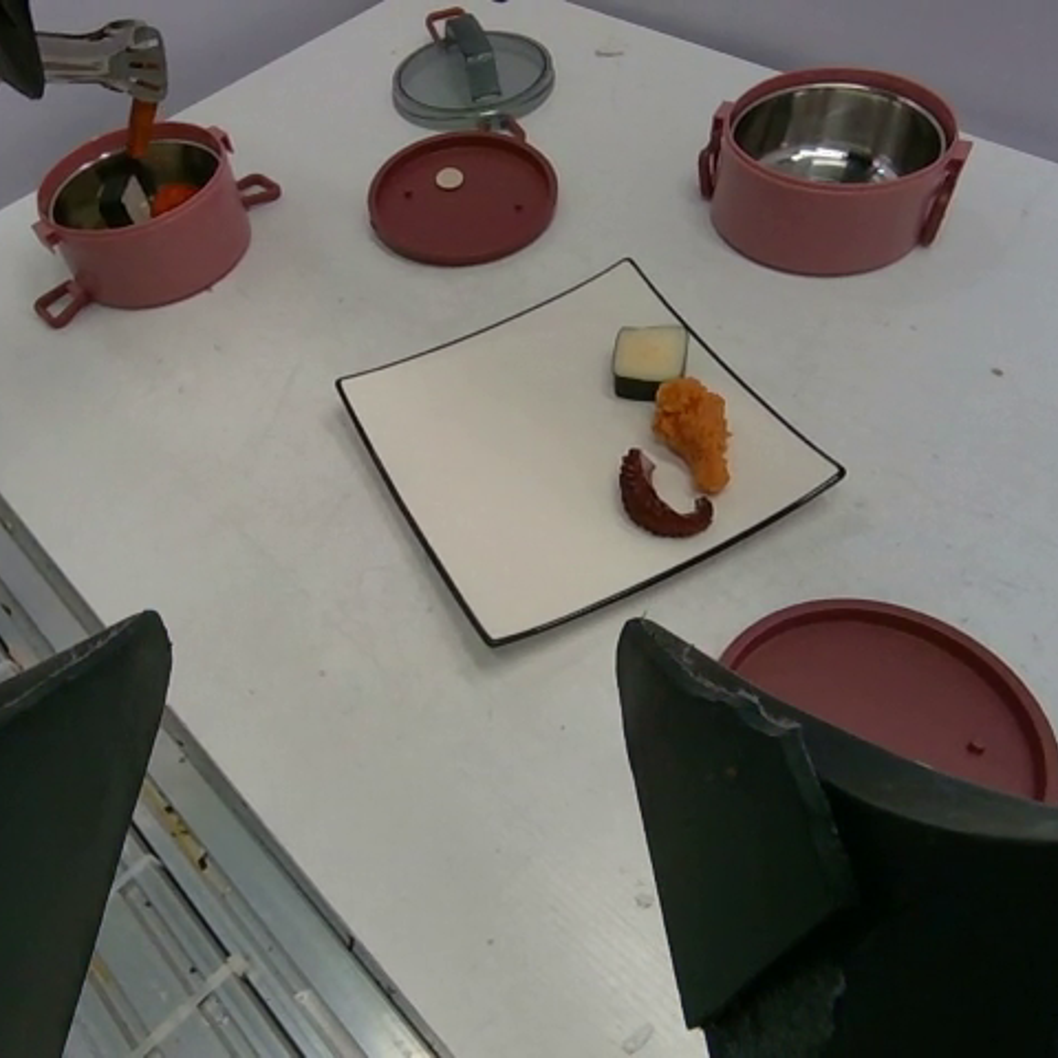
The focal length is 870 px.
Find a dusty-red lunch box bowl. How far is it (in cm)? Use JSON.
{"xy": [829, 166], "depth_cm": 61.3}
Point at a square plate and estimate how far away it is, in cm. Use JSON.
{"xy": [497, 435], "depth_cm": 51.5}
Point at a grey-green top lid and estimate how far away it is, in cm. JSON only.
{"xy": [472, 76], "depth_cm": 73.0}
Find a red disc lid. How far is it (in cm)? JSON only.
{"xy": [878, 671], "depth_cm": 40.9}
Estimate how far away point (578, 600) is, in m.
0.443
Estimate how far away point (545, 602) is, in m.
0.444
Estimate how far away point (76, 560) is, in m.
0.513
